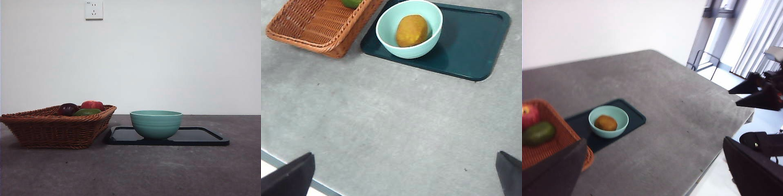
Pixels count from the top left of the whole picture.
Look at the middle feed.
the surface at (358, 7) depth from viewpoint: 19.3 inches
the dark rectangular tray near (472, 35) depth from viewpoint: 18.1 inches
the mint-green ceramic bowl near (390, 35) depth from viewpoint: 18.9 inches
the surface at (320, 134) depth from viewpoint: 17.2 inches
